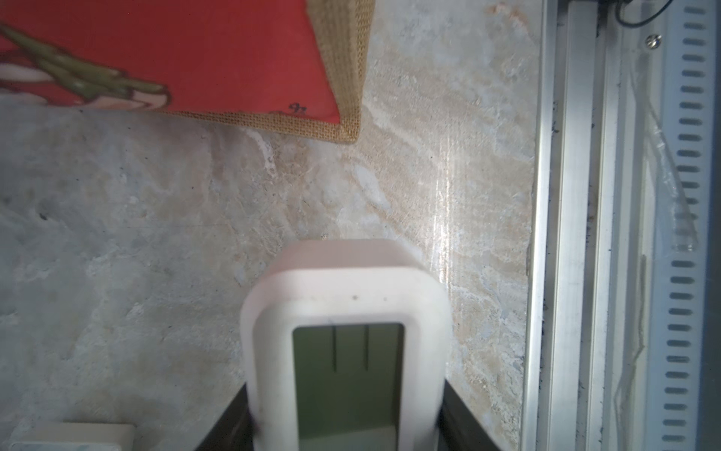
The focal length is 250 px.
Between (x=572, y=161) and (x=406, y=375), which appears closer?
(x=406, y=375)

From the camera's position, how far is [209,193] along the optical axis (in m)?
0.182

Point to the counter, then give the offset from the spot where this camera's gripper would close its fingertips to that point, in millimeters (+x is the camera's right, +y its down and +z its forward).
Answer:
(445, 218), offset (65, -57, 88)

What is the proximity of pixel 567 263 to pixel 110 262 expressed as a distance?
0.332 m

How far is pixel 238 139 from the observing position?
181 millimetres

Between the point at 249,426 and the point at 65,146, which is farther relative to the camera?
the point at 65,146

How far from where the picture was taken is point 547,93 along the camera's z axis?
0.185 m

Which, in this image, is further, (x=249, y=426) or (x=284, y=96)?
(x=284, y=96)

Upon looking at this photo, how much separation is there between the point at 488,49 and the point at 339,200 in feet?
0.489

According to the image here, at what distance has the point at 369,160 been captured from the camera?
0.599 feet

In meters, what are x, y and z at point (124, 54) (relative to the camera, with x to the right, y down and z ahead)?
(-0.069, -0.049, 0.075)

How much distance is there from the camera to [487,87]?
0.603 feet

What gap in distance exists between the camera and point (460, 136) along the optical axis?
0.183 meters

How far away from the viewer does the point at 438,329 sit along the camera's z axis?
0.063 m

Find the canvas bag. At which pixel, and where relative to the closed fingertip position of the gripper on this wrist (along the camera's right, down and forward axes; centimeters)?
(175, 51), offset (-5.5, -10.2, -1.8)

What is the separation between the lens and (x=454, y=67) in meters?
0.183

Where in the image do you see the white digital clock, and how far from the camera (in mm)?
(347, 300), 59 mm

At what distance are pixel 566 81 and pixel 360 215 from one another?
177 mm

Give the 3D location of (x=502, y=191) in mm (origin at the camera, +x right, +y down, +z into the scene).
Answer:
(107, -25, 184)

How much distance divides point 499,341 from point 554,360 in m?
0.043
